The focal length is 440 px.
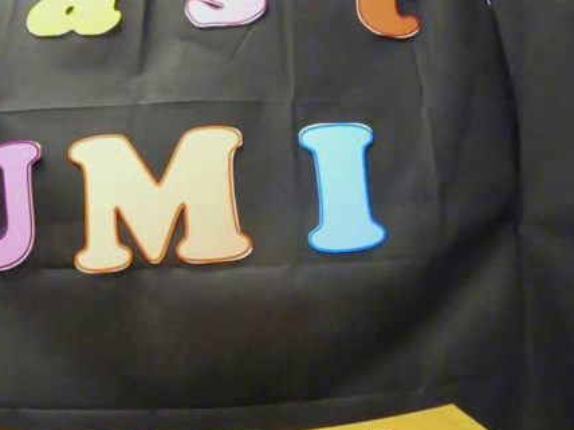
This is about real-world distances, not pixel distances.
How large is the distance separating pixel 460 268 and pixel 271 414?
1.813 ft

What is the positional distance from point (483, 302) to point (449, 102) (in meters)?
0.52

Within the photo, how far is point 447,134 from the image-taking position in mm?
932

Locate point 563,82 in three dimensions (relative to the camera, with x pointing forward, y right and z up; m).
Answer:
(0.794, 0.603, 0.353)

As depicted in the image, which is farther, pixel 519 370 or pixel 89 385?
pixel 519 370

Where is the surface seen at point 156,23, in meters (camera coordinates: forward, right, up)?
(0.902, -0.285, 0.512)

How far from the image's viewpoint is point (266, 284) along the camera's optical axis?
860mm

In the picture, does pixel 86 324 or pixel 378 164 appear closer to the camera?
pixel 86 324

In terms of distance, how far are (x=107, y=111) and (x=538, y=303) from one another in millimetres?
1053

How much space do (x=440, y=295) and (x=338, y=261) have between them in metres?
0.26

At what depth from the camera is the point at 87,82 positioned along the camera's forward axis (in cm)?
85.5

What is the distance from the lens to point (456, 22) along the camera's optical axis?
3.161ft

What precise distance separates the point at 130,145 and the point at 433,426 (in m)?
0.82

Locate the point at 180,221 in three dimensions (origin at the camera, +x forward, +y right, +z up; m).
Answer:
(0.852, -0.208, -0.011)

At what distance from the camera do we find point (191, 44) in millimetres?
904

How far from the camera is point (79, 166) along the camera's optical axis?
2.715 feet

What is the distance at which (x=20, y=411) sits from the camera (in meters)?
0.74

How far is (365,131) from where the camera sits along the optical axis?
92.1 centimetres

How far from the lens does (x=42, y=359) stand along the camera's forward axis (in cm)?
76.5

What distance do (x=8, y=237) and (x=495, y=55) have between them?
1.23 meters

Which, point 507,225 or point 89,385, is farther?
point 507,225
